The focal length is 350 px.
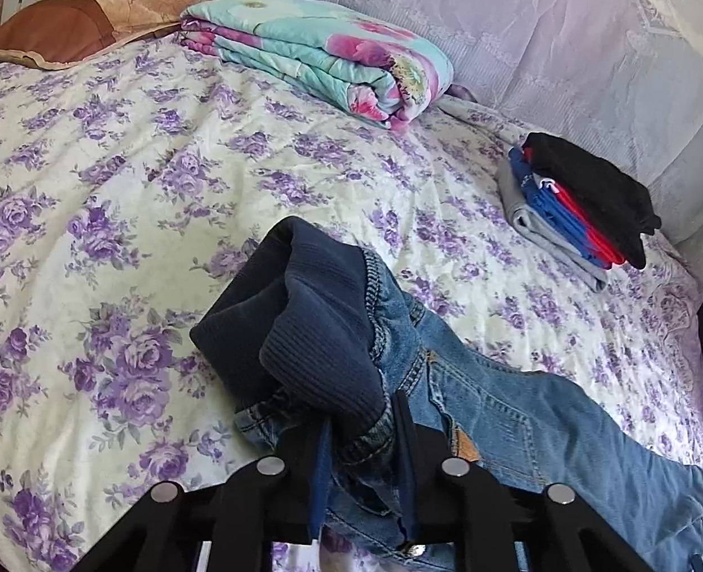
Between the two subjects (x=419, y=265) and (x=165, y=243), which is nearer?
(x=165, y=243)

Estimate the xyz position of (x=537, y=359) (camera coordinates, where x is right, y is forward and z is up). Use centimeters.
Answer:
(18.4, 30.2, -6.9)

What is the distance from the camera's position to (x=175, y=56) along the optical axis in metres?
0.379

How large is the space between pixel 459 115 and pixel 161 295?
0.738m

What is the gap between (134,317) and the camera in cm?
15.3

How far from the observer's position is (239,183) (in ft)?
0.847

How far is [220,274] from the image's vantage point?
193mm

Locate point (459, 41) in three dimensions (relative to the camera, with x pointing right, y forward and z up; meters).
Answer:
(0.246, 0.645, 0.586)

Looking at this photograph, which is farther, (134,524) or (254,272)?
(254,272)

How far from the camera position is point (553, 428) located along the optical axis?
0.219 meters

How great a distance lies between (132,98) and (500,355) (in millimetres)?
452

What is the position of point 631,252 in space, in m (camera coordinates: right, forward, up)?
(0.453, 0.428, 0.065)

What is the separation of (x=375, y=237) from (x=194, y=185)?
0.152 m

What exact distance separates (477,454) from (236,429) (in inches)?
5.43

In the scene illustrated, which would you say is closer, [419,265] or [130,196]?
[130,196]

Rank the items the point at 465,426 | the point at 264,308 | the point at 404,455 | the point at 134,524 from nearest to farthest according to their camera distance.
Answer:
the point at 134,524 < the point at 404,455 < the point at 264,308 < the point at 465,426

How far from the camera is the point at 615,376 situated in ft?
1.189

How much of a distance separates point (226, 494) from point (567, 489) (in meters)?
0.076

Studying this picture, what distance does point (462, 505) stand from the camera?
6.0cm

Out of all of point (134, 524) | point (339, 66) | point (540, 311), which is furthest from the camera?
point (339, 66)

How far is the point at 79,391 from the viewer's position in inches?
4.56

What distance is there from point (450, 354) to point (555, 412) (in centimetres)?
11.5

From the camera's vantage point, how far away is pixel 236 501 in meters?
0.059
